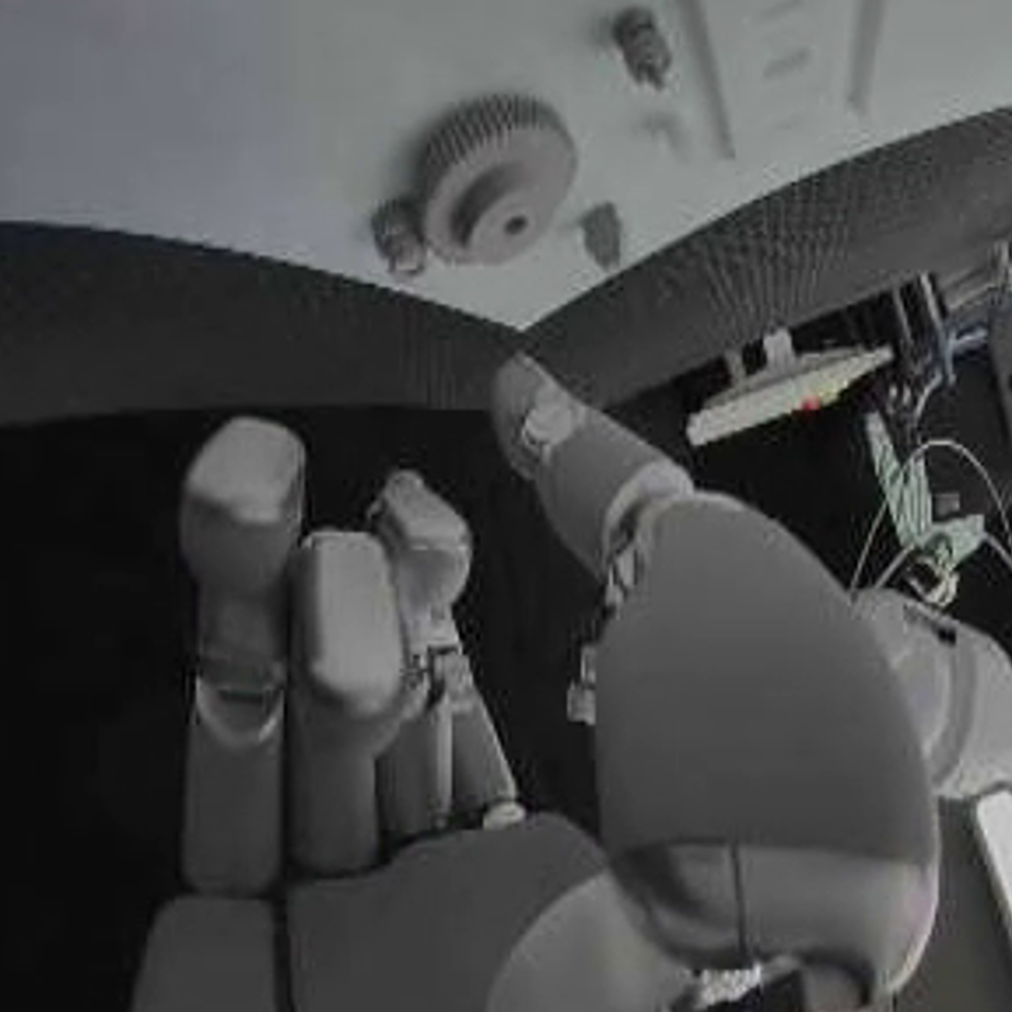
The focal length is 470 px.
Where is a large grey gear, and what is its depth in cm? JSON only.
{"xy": [502, 166], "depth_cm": 13.6}
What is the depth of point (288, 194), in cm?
12.9
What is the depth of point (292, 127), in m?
0.106
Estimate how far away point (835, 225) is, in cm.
28.3
